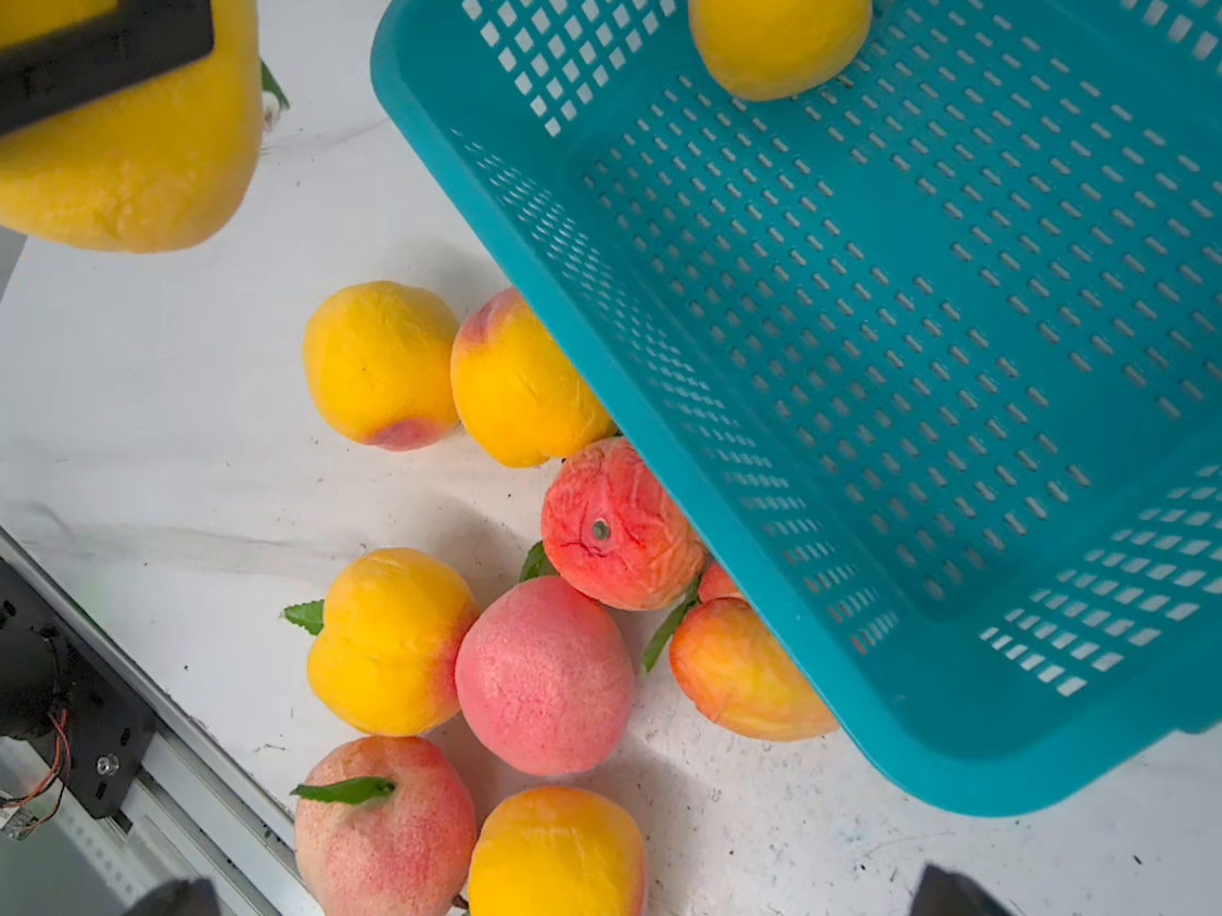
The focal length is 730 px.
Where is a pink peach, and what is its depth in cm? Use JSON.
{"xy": [544, 676], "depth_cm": 28.0}
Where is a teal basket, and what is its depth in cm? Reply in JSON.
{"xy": [1094, 341], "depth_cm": 28.0}
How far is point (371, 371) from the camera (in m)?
0.326
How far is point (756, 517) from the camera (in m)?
0.235
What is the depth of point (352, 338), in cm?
32.9
